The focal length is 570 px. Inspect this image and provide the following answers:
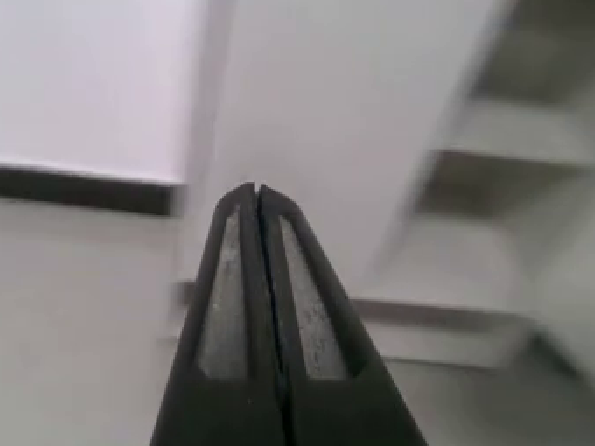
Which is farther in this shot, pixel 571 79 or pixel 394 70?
pixel 571 79

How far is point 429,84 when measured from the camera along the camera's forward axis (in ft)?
1.669

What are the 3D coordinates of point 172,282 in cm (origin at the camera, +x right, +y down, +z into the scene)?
(-17.2, 8.1, 76.8)

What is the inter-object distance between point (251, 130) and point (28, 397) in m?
0.402

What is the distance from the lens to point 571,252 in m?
0.673

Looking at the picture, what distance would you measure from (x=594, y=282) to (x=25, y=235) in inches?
27.51

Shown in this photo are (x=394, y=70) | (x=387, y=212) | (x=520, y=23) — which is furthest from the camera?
(x=520, y=23)

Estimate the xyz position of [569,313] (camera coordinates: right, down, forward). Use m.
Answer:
(0.299, 0.102, 0.692)

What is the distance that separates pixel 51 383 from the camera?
0.635 metres

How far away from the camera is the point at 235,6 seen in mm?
430

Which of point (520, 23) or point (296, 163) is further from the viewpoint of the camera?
point (520, 23)

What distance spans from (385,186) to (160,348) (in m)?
0.344

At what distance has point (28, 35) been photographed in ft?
2.155

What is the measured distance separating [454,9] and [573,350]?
0.436 meters

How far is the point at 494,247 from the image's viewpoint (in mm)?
789

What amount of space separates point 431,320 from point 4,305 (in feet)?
1.847

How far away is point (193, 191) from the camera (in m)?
0.550

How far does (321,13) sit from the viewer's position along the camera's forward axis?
44.7 cm

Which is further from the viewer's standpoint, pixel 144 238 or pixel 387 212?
pixel 144 238

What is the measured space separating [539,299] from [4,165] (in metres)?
0.717

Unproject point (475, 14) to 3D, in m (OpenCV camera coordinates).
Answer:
(0.135, -0.161, 0.471)

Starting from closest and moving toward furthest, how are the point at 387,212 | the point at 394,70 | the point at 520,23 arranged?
the point at 394,70, the point at 387,212, the point at 520,23

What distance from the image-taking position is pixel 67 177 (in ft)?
2.593
